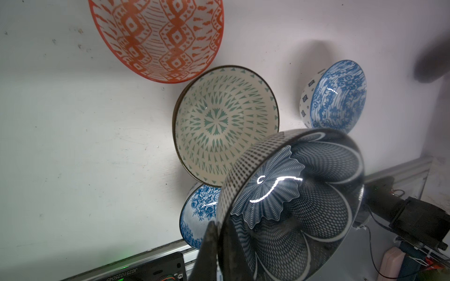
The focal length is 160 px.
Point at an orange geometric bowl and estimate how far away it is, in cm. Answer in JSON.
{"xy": [163, 36], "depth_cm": 19.1}
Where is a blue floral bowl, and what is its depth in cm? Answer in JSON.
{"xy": [333, 95], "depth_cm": 28.9}
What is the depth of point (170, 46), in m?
0.194
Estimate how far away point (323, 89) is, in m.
0.286
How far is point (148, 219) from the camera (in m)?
0.253
